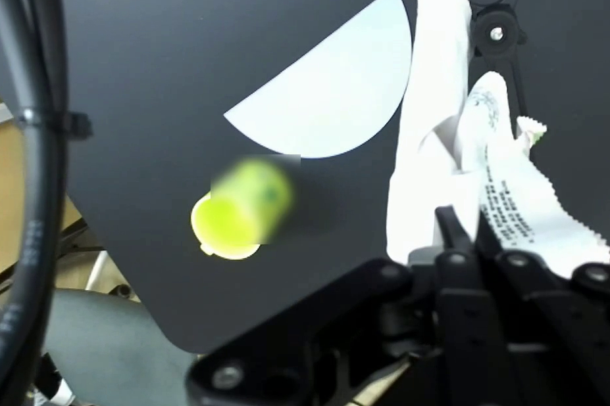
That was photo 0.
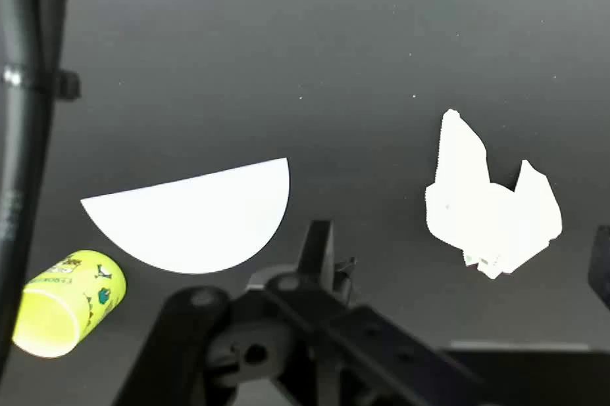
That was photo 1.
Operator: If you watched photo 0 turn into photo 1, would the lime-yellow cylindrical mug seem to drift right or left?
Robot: Left.
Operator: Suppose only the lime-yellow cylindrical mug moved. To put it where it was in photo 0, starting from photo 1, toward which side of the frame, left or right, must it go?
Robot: Right.
